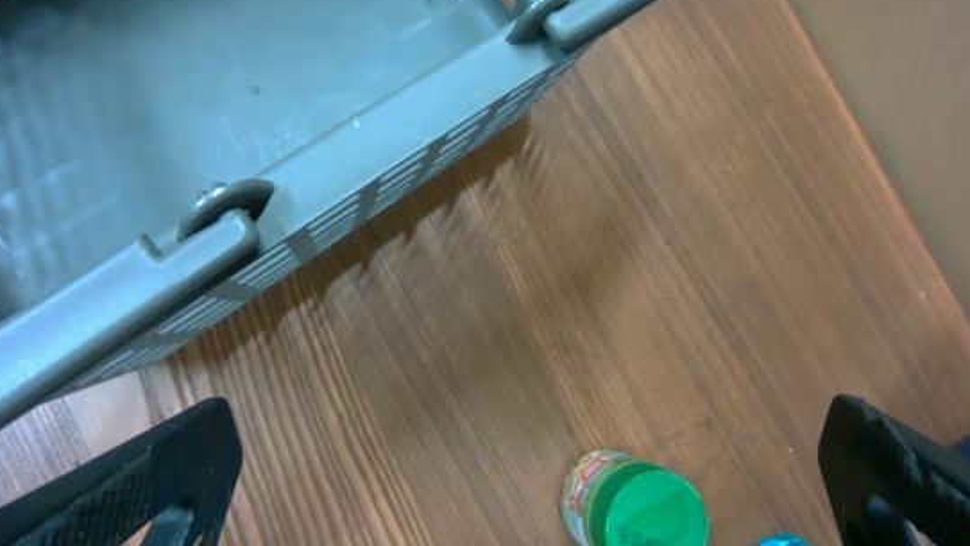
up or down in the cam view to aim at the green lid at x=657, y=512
down
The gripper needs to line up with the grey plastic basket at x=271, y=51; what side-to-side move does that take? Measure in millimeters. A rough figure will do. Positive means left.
+176
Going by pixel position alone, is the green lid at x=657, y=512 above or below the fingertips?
below
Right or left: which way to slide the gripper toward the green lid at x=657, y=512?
right
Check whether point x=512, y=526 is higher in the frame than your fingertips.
no
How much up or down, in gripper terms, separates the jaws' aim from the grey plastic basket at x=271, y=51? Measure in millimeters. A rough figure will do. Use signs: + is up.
+6
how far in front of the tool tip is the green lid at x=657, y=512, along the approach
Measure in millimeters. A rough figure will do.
157
